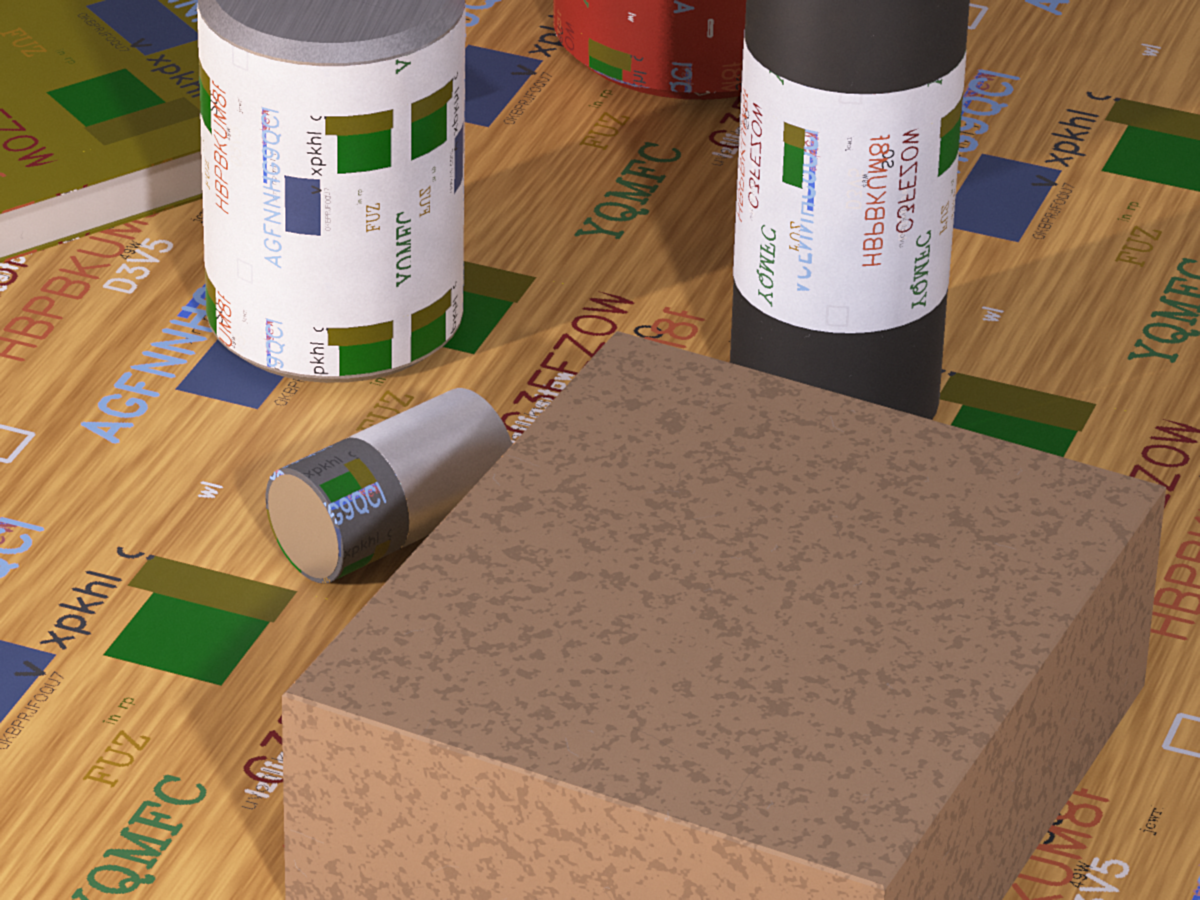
what is distance of the box near (x=725, y=657) to the camera
Options: 1.6 meters | 1.1 meters
1.1 meters
what is distance of the spot at (x=810, y=176) to the camera
Options: 2.4 meters | 0.4 meters | 0.7 meters | 1.3 meters
1.3 meters
what is distance of the spot at (x=1050, y=524) to the camera
Options: 1.2 meters | 4.4 meters | 2.3 meters | 8.5 meters
1.2 meters
what is distance of the battery near (x=383, y=484) to the camera
Options: 1.9 meters | 1.2 meters | 0.8 meters | 0.5 meters
1.2 meters
